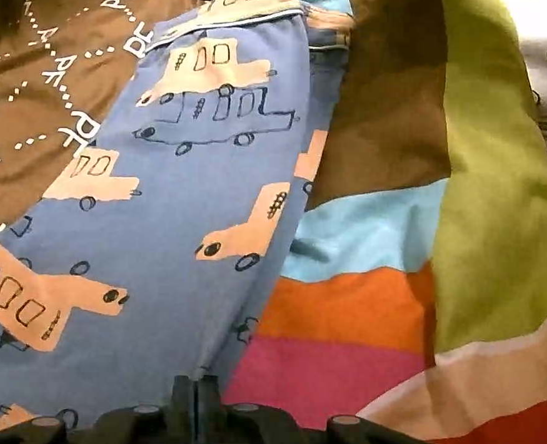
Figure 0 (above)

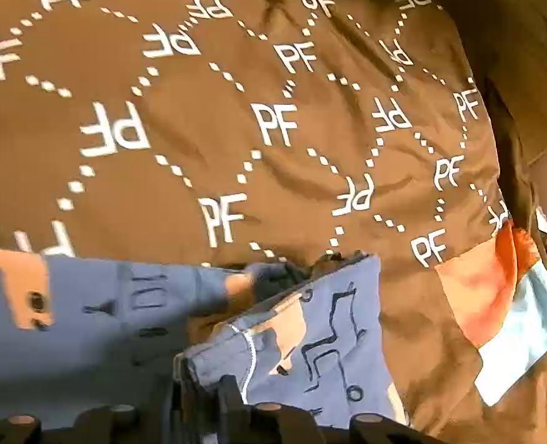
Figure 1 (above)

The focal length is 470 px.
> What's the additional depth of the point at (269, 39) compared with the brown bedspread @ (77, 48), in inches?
3.8 in.
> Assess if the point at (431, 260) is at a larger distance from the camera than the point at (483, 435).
Yep.
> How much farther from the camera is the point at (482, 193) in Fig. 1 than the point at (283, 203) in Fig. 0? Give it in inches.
5.5 in.
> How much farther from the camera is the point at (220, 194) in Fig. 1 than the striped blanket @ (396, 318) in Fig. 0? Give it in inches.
2.7 in.
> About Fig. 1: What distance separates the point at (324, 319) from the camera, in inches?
7.4 in.
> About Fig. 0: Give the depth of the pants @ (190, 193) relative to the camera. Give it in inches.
9.3 in.
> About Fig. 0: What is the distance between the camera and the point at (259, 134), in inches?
10.0 in.
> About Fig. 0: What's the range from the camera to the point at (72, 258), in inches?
8.7 in.
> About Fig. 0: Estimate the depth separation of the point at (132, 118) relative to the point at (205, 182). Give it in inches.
1.8 in.
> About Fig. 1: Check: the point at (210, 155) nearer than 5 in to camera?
Nope.
